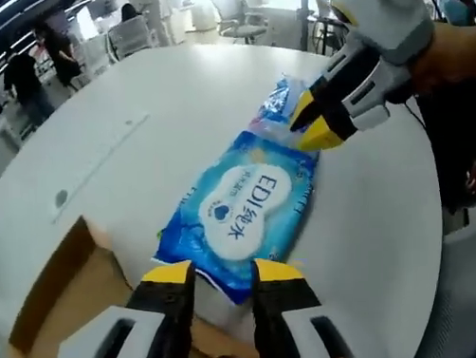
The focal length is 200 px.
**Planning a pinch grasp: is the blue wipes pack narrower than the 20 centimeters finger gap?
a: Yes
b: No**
a

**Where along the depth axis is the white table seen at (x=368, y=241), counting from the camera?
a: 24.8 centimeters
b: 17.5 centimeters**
b

